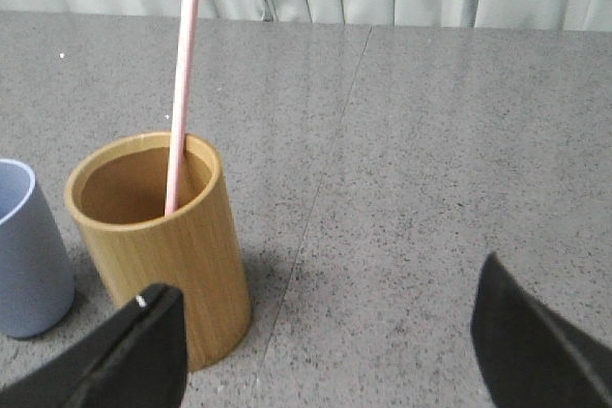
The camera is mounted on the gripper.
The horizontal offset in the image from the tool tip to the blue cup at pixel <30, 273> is 0.183 meters to the left.
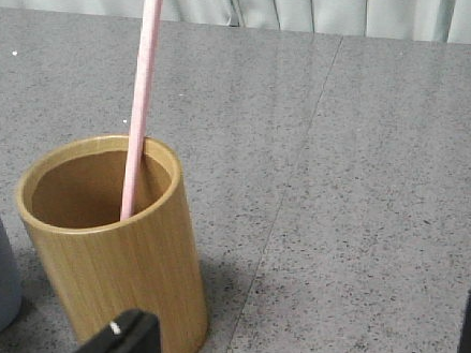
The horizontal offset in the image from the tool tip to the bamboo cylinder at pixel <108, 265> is 0.096 meters to the left.
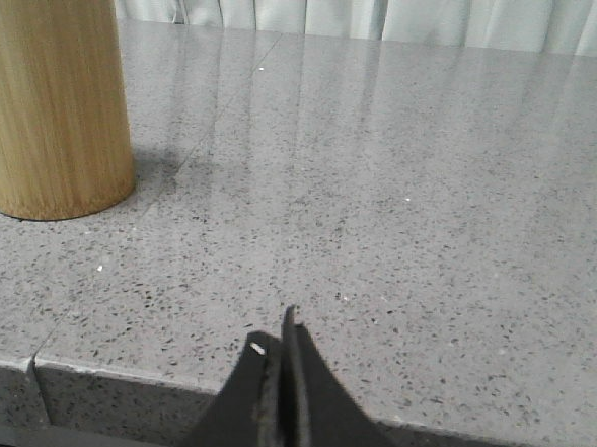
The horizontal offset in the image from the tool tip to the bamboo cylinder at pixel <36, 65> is 0.109 meters to the left.
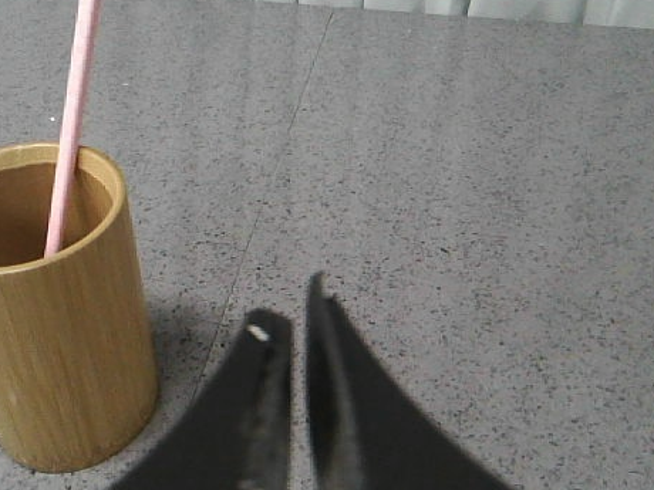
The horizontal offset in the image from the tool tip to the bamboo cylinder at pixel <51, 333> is 0.093 meters to the left.
